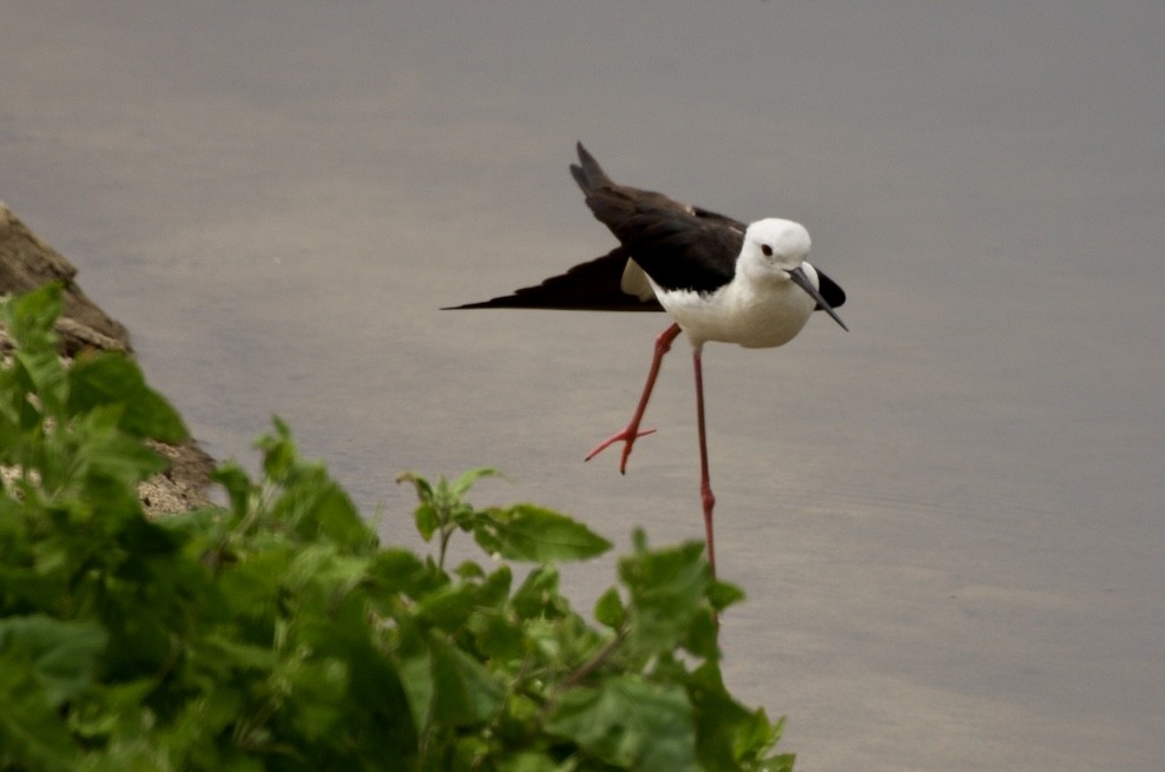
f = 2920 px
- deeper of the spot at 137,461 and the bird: The bird.
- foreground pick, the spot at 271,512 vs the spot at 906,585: The spot at 271,512.
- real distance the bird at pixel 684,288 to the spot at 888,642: 0.22 m.
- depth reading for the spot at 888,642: 1.55 m.
